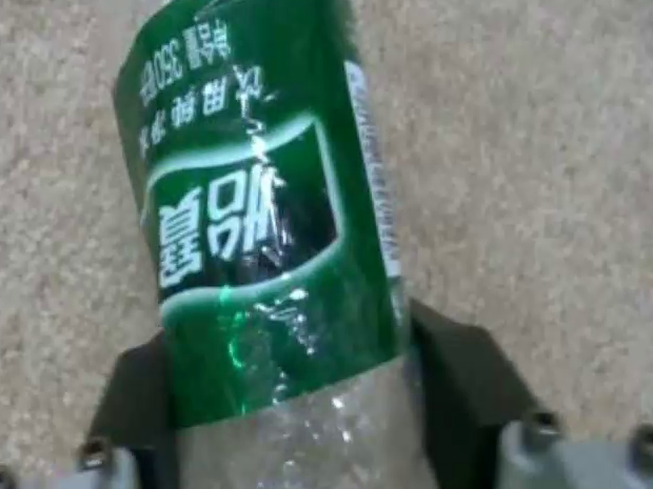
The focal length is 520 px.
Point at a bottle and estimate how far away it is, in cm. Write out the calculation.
Position in the image: (327, 402)
Opposite edges: (158, 292), (400, 264)
Size in pixels = sqrt((400 - 158)^2 + (292 - 264)^2) = 244 px
Physical size: about 4.7 cm
Depth = focal length * physical size / size in pixels = 520 * 4.7 / 244 = 10.0 cm
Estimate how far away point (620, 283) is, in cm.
16.4
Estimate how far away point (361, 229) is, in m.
0.095
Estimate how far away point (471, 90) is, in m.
0.167
